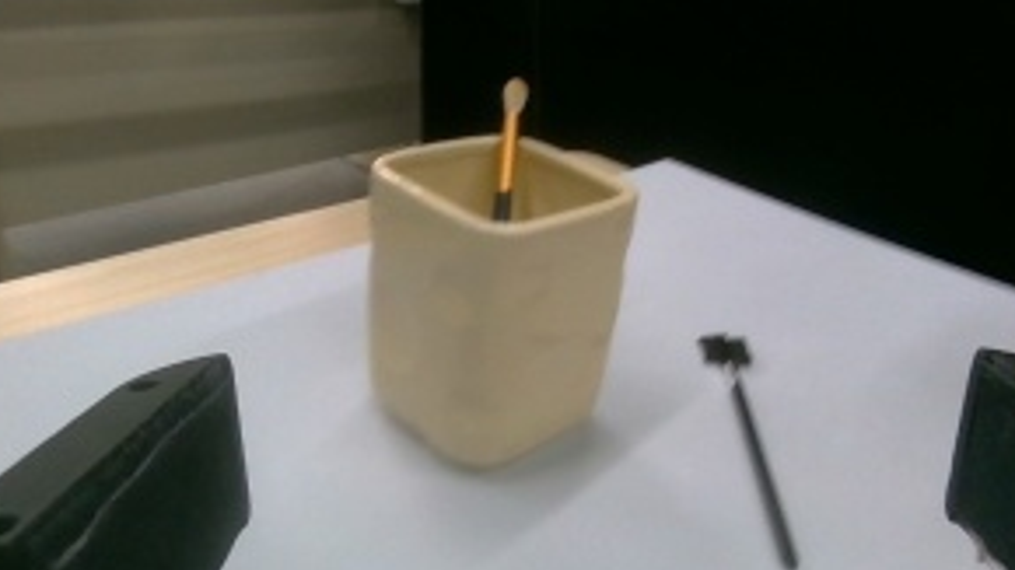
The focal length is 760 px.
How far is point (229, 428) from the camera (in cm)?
8.5
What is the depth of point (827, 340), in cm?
43.3
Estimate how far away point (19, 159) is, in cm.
127.6
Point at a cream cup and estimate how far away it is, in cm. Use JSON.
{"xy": [502, 319], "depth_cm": 26.2}
